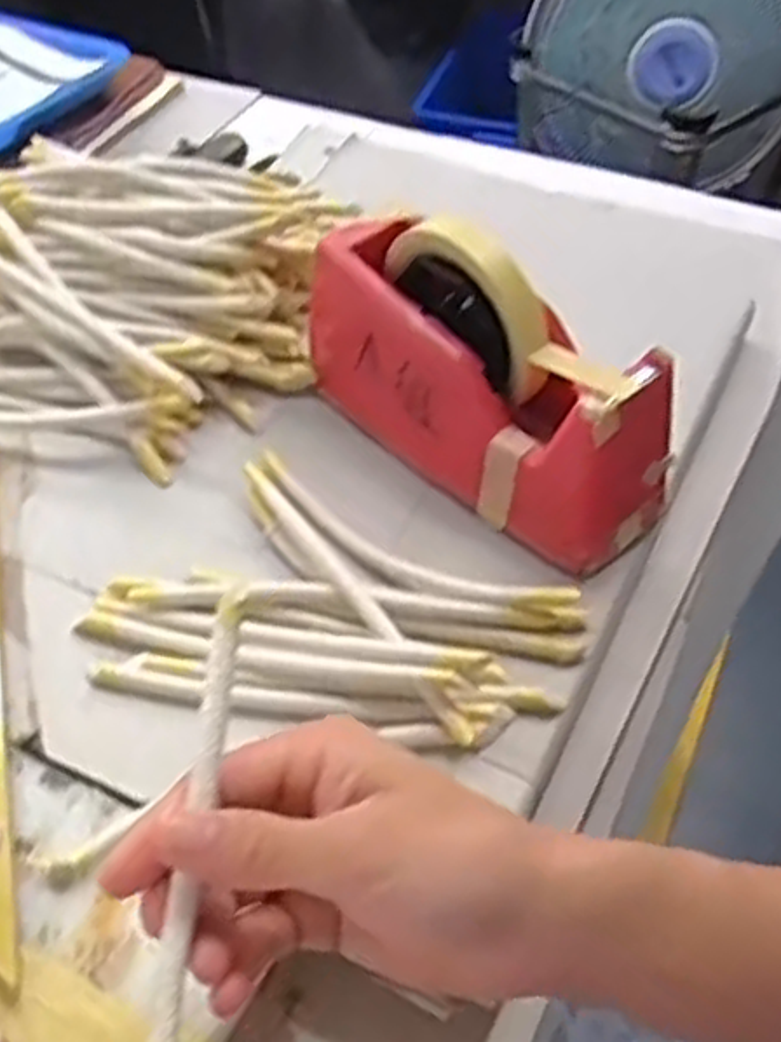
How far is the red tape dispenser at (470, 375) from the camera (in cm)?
54.9
